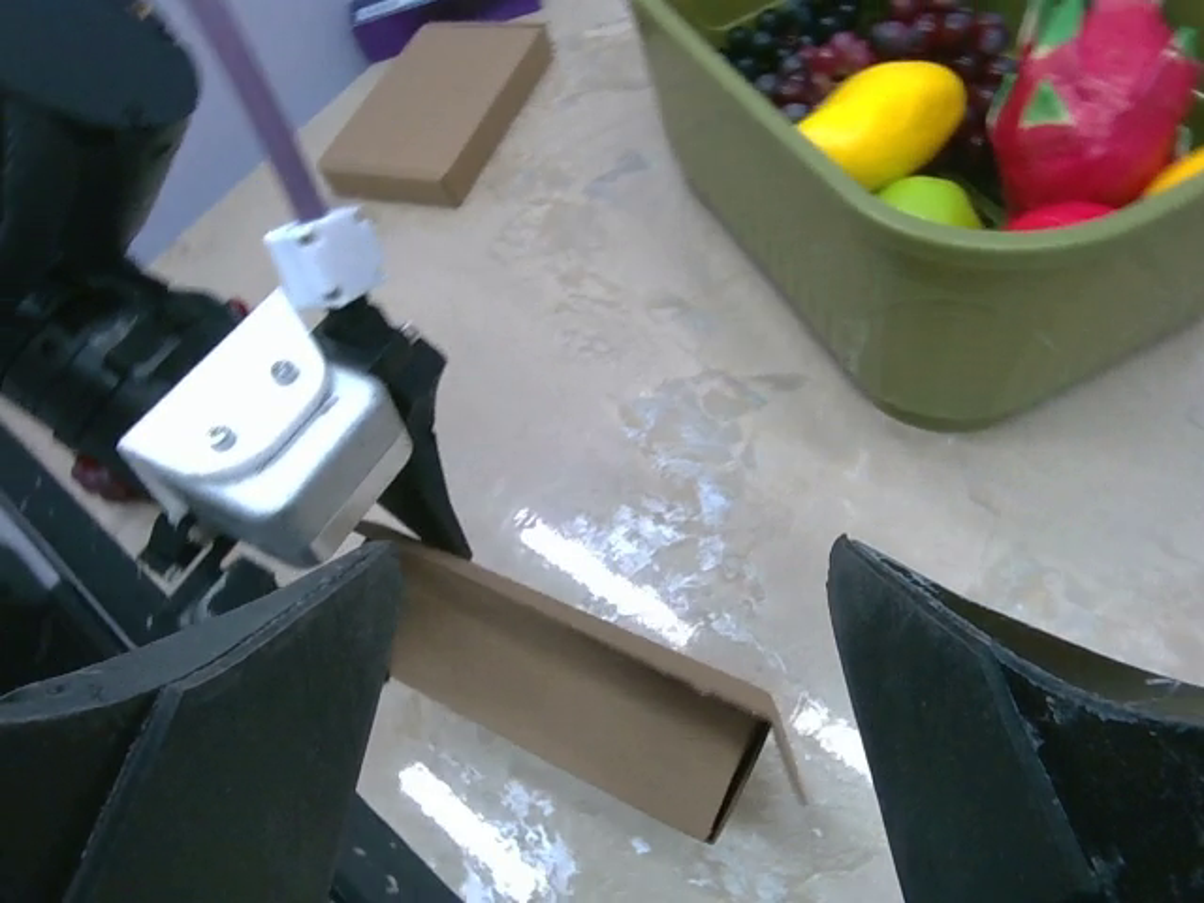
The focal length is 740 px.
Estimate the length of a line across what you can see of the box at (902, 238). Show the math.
True span ≈ 31.7 cm
Edge pixels: (671, 144), (1154, 341)
Span in the image = √((1154 - 671)² + (341 - 144)²) = 522 px
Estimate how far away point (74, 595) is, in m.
0.493
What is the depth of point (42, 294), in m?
0.199
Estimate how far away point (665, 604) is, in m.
0.401
